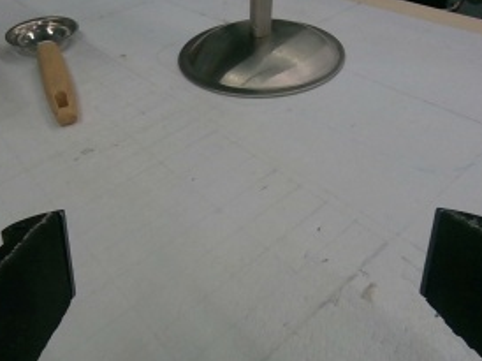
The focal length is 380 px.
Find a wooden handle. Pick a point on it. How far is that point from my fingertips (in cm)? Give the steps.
Where the fingertips would meet: pixel (235, 231), depth ≈ 11.2 cm
Wooden handle: pixel (53, 69), depth ≈ 32.2 cm
Forward = object depth − fingertip depth = 32.2 − 11.2 = 21.0 cm
Right of the fingertips ≈ -13.7 cm
Down from the fingertips ≈ -12.4 cm
Distance = √(forward² + right² + down²) = √(21.0² + (-13.7)² + (-12.4)²) = 28.0 cm
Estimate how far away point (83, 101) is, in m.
0.32
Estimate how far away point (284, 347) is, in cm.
16.4
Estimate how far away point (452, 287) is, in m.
0.08
